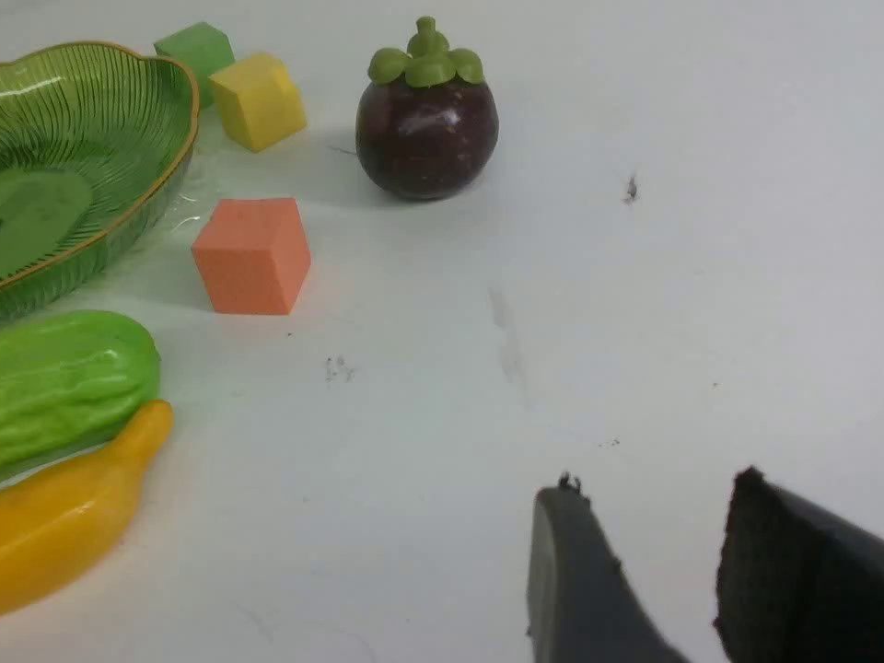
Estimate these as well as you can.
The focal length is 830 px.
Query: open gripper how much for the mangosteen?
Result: 6.6 centimetres
